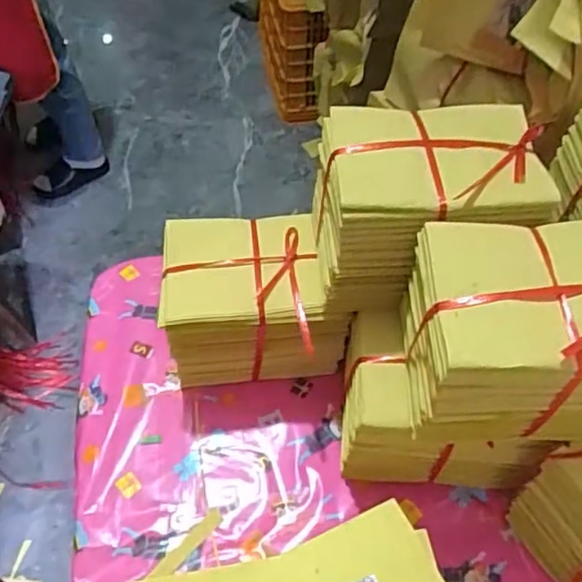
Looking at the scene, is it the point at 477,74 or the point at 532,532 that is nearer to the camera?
the point at 532,532

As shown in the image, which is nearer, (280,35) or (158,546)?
(158,546)

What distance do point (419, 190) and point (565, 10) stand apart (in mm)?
219

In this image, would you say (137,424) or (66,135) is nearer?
(137,424)

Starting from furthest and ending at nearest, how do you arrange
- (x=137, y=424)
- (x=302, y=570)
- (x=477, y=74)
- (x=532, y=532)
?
(x=477, y=74) → (x=137, y=424) → (x=532, y=532) → (x=302, y=570)

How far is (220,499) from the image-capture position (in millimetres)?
581

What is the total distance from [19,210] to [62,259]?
0.701ft

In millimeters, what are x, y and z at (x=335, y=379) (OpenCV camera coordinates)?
(45, 90, 644)

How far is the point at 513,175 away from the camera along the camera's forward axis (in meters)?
0.457

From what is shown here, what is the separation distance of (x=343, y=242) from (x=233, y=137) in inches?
59.71

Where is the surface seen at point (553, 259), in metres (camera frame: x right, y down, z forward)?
(0.183, -0.022, 0.441)

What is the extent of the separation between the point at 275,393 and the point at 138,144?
1.438m

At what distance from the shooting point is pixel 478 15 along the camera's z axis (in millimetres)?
667

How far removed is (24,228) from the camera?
1.782 metres

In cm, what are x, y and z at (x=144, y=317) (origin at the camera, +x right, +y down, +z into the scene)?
(-16.0, 2.9, 69.1)

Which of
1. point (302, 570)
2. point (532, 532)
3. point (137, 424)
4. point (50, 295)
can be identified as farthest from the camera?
point (50, 295)

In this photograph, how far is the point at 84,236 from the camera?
1764 millimetres

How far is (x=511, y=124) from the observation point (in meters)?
0.485

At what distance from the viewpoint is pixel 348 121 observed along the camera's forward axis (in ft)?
1.684

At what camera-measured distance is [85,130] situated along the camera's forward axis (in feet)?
5.563

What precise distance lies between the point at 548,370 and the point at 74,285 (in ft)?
4.894

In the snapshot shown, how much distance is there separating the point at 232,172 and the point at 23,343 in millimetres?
737

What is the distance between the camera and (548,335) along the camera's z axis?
376 mm
